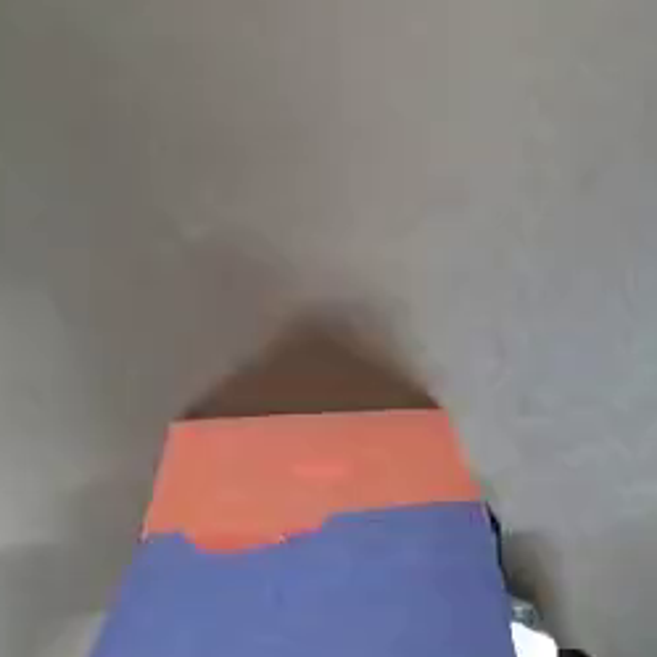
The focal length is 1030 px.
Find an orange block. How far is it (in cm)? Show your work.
Location: (241, 481)
Endpoints: (154, 488), (467, 470)
Size in pixels = sqrt((467 - 154)^2 + (488 - 470)^2) = 314 px
Real size ≈ 6.2 cm
Distance from the camera = focal length * real size / size in pixels = 1030 * 6.2 / 314 = 20.3 cm
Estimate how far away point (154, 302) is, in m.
0.227
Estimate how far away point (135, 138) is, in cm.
21.5
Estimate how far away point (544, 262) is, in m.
0.230
